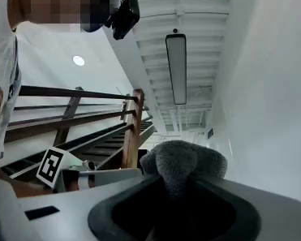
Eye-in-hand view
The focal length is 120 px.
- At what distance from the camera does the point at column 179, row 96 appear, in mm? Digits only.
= 1864
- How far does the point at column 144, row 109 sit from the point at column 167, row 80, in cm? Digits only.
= 73.3
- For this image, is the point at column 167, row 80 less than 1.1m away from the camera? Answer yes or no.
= no
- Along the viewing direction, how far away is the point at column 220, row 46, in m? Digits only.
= 1.295
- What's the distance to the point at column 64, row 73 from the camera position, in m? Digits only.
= 5.066
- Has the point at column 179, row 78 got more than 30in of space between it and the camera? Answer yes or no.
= yes
